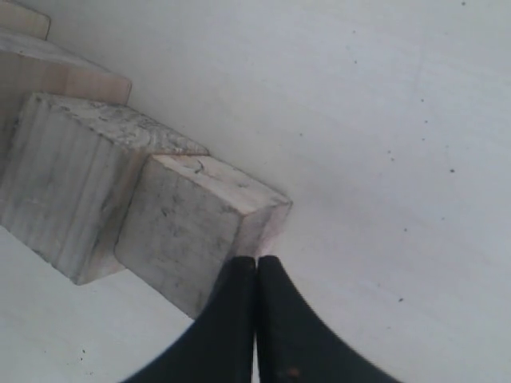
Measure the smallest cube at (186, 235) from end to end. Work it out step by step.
Actual size ≈ 5.1 cm
Edge pixels: (152, 286), (232, 167)
Apparent size = sqrt((232 - 152)^2 + (286 - 167)^2) = 143 px
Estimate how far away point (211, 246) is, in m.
0.117
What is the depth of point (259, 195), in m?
0.134
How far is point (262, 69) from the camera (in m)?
0.148
